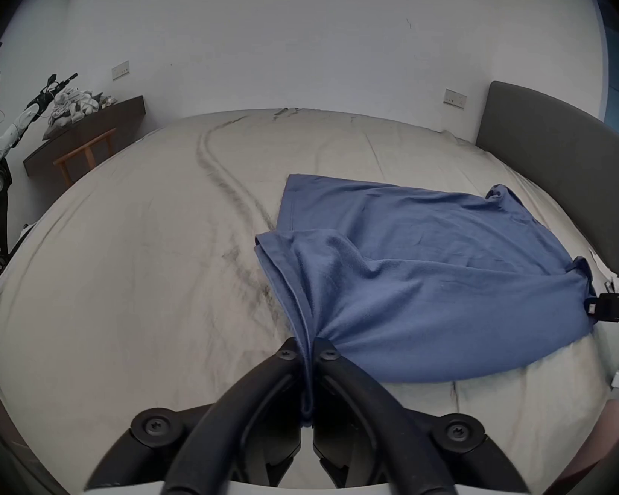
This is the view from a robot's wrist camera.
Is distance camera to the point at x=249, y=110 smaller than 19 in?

nope

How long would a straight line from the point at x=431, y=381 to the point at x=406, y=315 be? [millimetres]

64 mm

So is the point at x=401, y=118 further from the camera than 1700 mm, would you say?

nope

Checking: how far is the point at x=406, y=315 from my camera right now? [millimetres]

168 mm

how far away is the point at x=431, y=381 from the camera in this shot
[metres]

0.138 m

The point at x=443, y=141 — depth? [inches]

32.9 in

